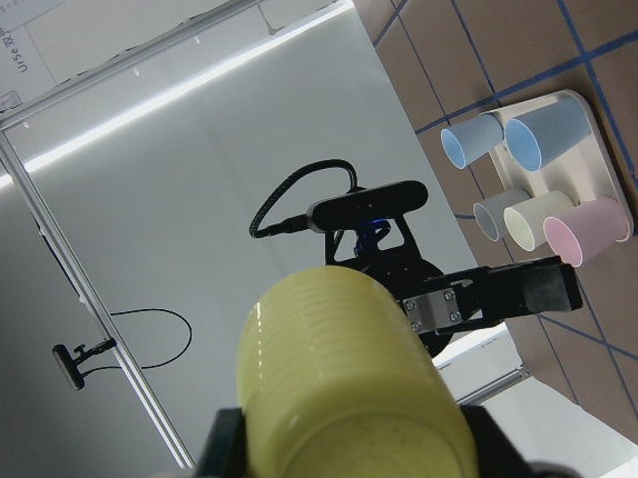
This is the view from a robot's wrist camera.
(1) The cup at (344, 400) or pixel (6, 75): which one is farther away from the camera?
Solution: Pixel (6, 75)
